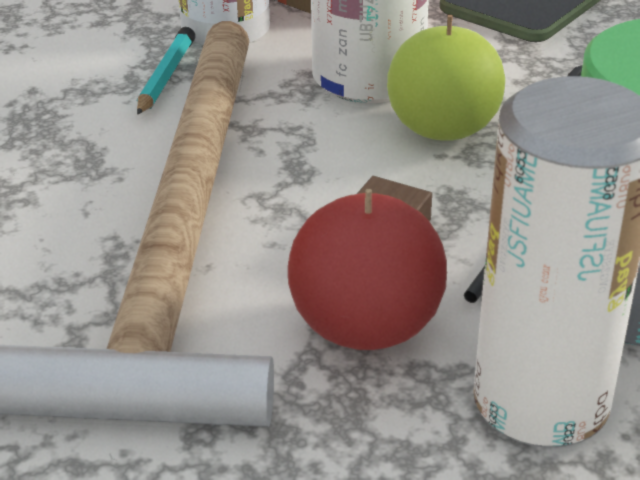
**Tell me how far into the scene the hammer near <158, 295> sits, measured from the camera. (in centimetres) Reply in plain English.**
The range from the camera to the hammer near <158, 295> is 48.7 centimeters.

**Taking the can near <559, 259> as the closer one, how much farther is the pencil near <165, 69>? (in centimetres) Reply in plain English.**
From the viewpoint, the pencil near <165, 69> is farther than the can near <559, 259> by approximately 27.4 centimeters.

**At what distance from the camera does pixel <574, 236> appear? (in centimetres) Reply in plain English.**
Relative to the camera, pixel <574, 236> sits at a depth of 38.6 centimeters.

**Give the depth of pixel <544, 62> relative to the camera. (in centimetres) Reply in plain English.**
From where the picture was taken, pixel <544, 62> is about 68.7 centimeters away.

